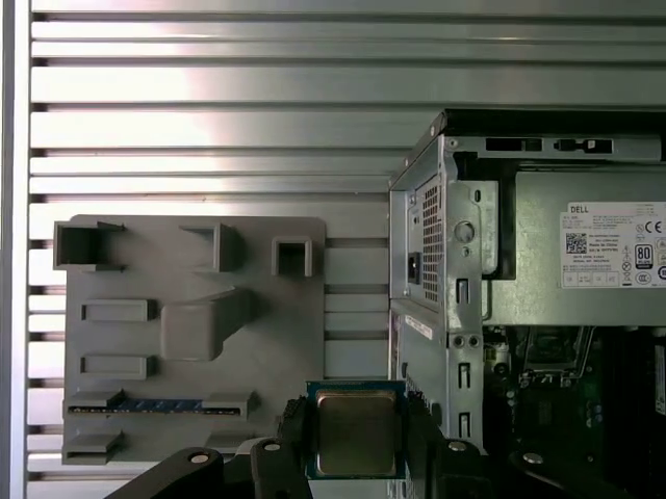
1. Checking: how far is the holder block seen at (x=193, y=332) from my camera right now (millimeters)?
About 208 millimeters.
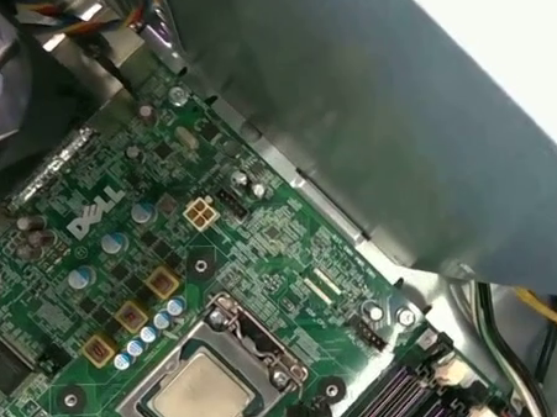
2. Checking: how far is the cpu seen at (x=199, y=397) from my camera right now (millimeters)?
About 192 millimeters.
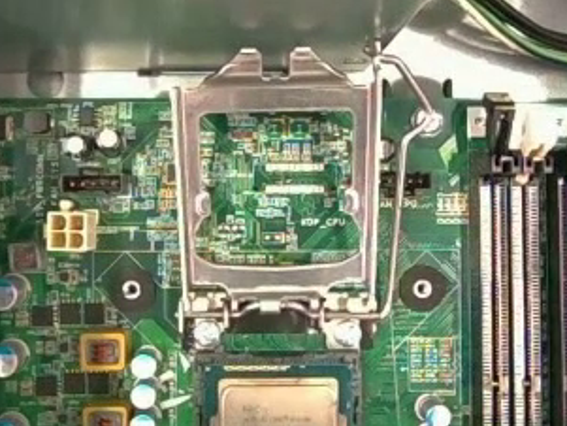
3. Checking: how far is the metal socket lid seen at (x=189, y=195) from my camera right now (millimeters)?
About 181 millimeters.
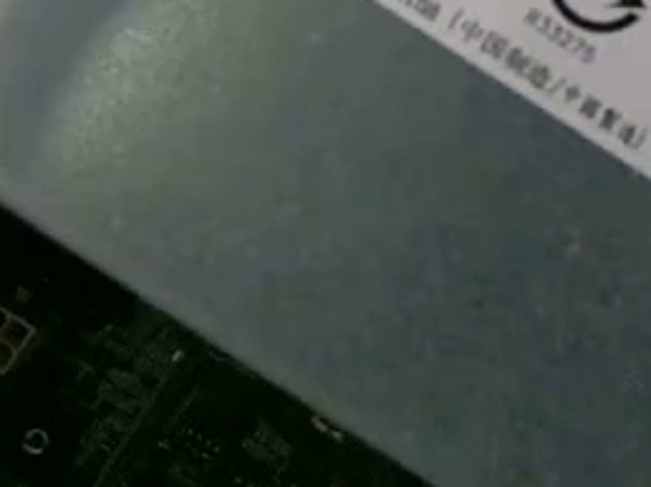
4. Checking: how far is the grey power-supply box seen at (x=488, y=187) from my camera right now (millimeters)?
About 52 millimeters.
